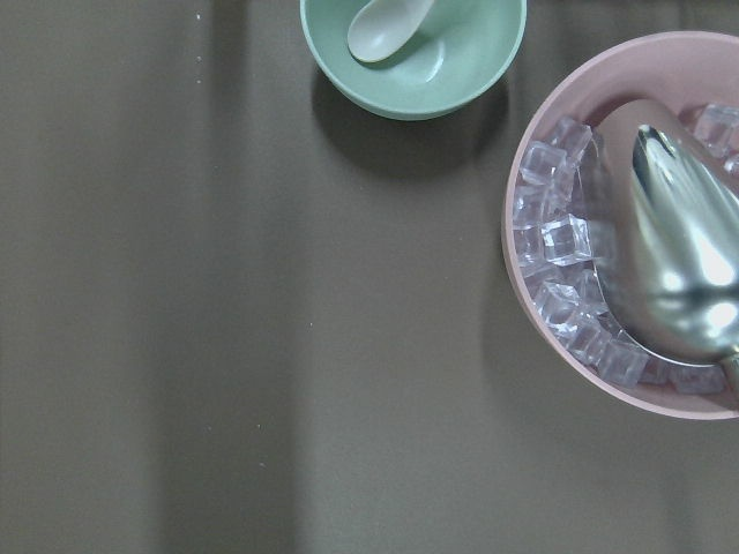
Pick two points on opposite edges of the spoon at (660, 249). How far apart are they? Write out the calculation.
Real size ≈ 14.5 cm
Edges: (660, 103), (660, 356)
Size in the image = 356 - 103 = 253 px
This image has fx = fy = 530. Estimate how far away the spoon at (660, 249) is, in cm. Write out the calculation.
Depth = focal length × real size / size in the image = 530 × 14.5 / 253 = 30.4 cm
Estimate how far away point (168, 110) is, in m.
0.366
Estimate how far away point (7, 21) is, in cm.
37.0
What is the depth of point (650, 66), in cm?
29.7
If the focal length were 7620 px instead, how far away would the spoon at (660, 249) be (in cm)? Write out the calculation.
Depth = focal length × real size / size in the image = 7620 × 14.5 / 253 = 436.7 cm
